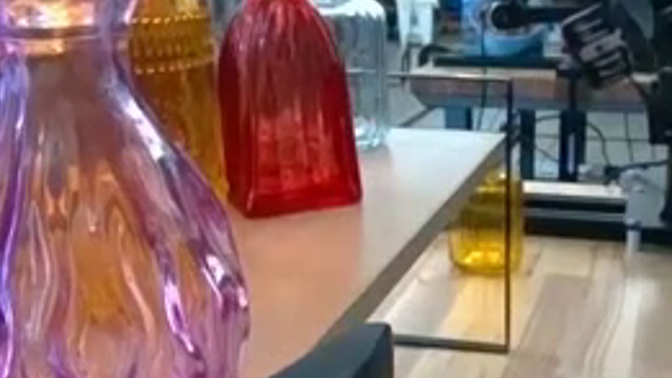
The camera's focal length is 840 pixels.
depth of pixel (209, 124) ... 30.6 centimetres
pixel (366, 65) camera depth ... 46.7 centimetres
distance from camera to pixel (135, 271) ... 16.9 centimetres
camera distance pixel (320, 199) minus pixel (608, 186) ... -48.7 centimetres
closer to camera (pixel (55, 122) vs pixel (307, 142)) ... pixel (55, 122)
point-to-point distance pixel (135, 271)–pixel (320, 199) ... 20.3 centimetres
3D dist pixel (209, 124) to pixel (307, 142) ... 6.7 centimetres
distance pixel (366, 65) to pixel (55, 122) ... 31.5 centimetres
